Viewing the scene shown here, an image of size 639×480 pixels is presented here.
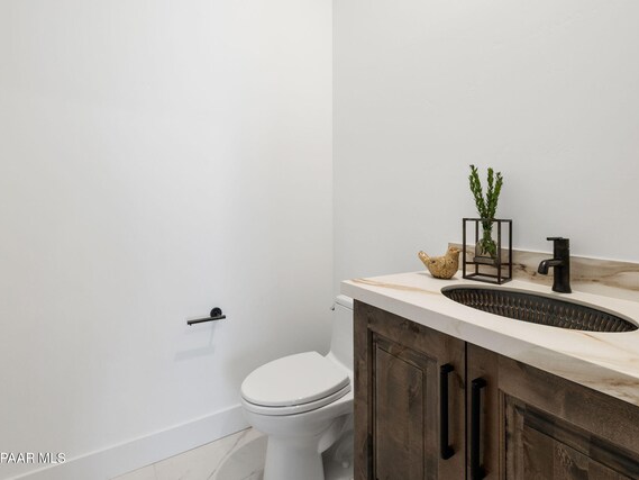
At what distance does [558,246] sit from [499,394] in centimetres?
53

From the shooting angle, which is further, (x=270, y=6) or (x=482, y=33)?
(x=270, y=6)

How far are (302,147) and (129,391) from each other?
4.95 ft

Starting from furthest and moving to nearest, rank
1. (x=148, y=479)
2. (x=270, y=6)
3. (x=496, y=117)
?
(x=270, y=6) → (x=148, y=479) → (x=496, y=117)

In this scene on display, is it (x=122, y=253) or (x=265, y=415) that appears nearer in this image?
(x=265, y=415)

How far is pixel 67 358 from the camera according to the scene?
1375 millimetres

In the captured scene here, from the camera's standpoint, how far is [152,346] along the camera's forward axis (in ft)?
5.10

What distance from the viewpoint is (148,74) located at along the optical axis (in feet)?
4.94

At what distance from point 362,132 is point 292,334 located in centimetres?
121

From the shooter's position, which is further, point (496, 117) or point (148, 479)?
point (148, 479)

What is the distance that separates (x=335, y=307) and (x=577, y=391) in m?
1.20

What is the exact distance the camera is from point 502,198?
1188mm

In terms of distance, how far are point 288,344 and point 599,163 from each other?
161 centimetres

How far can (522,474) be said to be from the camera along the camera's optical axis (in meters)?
0.63

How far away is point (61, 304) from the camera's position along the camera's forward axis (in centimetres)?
136

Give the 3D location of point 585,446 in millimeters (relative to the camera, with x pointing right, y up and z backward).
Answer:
(426, -331, -544)

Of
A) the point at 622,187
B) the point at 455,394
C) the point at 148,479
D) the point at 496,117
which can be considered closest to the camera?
the point at 455,394

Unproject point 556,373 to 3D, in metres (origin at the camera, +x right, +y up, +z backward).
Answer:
(0.39, -0.22, -0.55)

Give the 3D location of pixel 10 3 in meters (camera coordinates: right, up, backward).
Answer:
(-1.16, 0.89, -1.23)

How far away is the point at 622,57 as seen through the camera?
911 millimetres

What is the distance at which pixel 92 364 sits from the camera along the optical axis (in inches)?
56.1

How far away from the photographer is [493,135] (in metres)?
1.21

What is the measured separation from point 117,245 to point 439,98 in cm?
152
